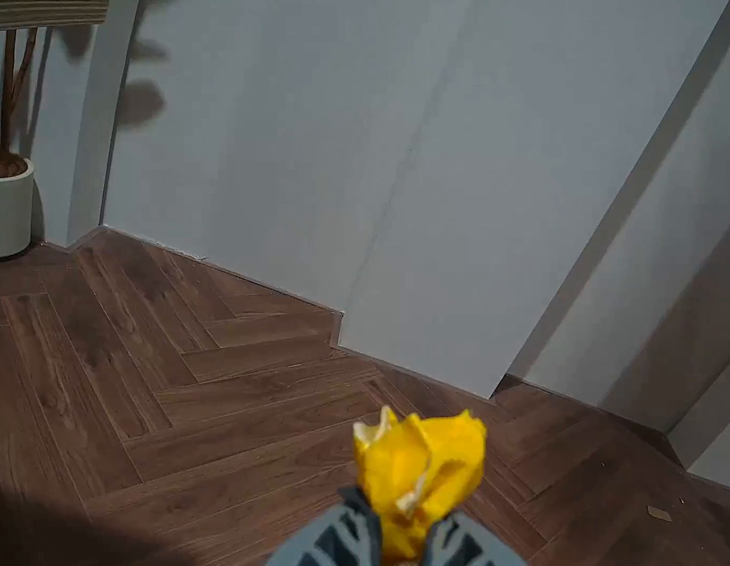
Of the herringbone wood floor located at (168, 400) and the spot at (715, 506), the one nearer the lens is the herringbone wood floor located at (168, 400).
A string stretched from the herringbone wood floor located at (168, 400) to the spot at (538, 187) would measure 0.98 meters.
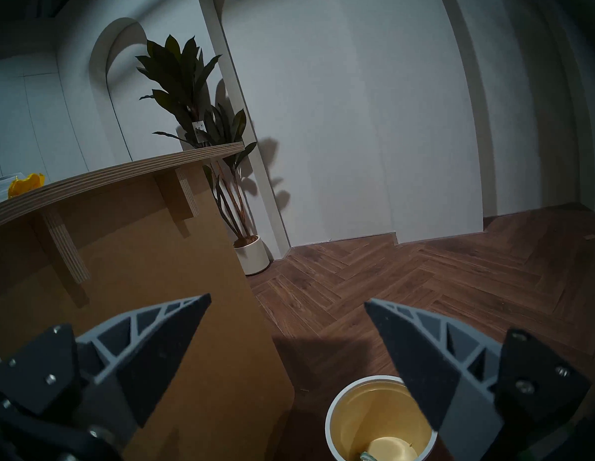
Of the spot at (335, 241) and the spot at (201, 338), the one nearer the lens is the spot at (201, 338).
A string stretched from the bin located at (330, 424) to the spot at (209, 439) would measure 0.23 meters.
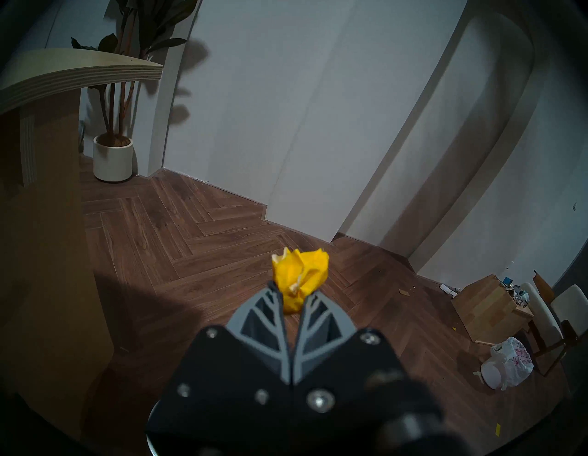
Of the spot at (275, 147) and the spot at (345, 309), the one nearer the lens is the spot at (345, 309).
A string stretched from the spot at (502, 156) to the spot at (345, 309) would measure 1.46 meters.
